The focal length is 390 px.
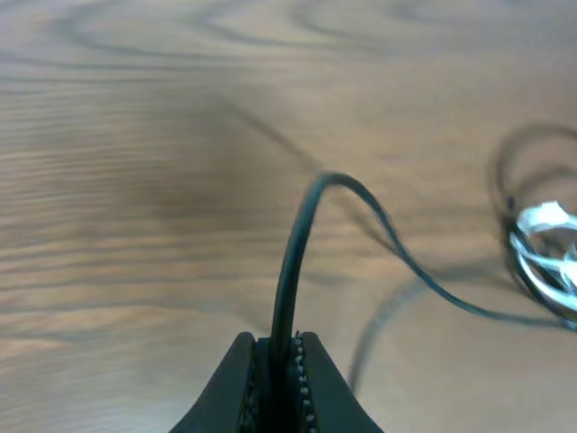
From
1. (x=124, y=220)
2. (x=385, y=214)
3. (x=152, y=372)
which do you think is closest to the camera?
(x=152, y=372)

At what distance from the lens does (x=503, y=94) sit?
380mm

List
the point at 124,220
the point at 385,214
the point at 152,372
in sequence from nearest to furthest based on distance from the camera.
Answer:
the point at 152,372 → the point at 124,220 → the point at 385,214

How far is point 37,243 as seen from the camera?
260 millimetres

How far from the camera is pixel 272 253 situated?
0.29 m

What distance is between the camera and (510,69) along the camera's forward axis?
1.288 feet

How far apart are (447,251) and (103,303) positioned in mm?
259

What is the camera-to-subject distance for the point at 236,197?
0.973 ft

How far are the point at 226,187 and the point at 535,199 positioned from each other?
0.887ft

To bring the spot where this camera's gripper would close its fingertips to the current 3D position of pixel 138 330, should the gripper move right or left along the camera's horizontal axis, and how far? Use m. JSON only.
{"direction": "left", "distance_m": 0.096}

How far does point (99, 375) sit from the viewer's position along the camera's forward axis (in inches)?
9.55

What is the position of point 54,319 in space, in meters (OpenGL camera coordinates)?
(-0.152, -0.067, -0.248)

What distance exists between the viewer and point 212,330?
0.26 meters

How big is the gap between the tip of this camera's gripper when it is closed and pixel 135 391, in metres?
0.19

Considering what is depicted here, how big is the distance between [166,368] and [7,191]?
0.17 meters

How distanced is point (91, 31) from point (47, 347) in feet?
0.82

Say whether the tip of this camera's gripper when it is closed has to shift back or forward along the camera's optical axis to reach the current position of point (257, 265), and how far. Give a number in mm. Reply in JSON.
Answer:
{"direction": "forward", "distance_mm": 189}

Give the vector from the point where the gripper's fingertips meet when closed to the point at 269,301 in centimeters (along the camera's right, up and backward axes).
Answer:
(-1.0, -2.6, -18.2)

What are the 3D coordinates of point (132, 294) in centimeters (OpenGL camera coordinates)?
(-10.6, -5.3, -26.1)

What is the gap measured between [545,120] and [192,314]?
1.210 feet

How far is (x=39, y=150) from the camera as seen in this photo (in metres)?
0.28

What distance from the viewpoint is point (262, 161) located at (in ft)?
1.02

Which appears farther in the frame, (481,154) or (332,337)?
(481,154)

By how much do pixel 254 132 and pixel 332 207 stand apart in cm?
8.7

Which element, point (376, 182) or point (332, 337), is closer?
point (332, 337)

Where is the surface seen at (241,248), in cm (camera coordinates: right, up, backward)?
(-3.5, -2.3, -28.5)

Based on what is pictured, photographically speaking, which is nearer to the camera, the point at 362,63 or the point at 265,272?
the point at 265,272
